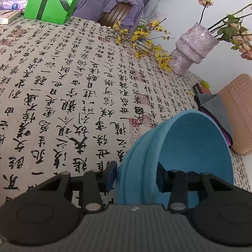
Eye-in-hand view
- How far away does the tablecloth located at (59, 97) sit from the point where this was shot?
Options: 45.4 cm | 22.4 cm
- 22.4 cm
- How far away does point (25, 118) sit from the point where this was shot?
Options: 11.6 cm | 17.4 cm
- 17.4 cm
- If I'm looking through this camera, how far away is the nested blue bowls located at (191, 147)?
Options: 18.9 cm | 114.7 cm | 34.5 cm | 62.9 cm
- 18.9 cm
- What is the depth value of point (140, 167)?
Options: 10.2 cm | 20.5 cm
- 10.2 cm
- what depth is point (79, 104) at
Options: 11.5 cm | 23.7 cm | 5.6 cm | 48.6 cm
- 23.7 cm
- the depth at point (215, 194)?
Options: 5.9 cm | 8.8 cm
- 5.9 cm
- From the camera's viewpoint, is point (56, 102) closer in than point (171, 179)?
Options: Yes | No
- No
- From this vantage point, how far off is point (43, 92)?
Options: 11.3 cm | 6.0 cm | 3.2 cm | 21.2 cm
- 21.2 cm
